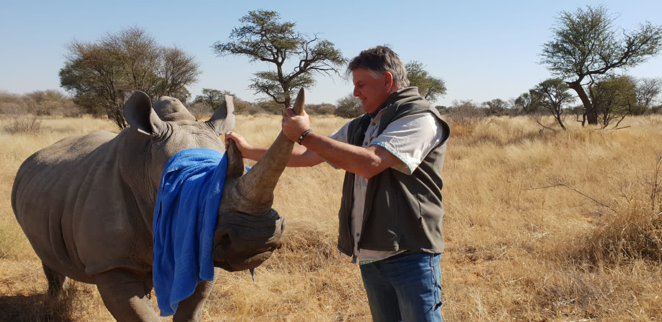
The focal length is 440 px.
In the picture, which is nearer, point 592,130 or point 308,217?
point 308,217

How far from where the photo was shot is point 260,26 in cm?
2250

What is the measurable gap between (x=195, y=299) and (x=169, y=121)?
1.27 meters

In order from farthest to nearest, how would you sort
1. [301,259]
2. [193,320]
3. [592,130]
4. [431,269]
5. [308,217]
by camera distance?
[592,130] > [308,217] > [301,259] > [193,320] > [431,269]

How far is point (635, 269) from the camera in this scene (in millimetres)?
4043

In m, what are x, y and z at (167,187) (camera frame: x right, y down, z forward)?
(-0.87, 0.14, 2.33)

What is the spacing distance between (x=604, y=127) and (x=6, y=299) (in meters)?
16.5

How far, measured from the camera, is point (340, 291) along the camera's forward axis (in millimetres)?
4387

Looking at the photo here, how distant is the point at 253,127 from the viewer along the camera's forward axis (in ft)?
63.4

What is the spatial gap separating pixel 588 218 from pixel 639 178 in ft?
3.68

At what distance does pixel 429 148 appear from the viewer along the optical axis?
2.07 meters

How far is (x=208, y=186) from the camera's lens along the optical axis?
85.5 inches

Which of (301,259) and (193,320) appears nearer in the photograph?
(193,320)

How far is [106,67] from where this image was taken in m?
18.0

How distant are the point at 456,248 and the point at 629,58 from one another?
16.0 metres

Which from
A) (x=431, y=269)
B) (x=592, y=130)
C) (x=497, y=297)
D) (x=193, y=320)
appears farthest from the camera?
(x=592, y=130)

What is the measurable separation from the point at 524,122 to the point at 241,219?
21.0 metres

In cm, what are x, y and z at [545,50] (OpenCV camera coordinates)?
(895, -458, 1817)

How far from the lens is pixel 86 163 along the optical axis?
340cm

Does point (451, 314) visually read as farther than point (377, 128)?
Yes

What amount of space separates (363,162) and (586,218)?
5686 millimetres

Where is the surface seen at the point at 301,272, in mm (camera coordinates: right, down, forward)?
(-334, 1244, 4859)

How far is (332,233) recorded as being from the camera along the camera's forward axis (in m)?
5.54
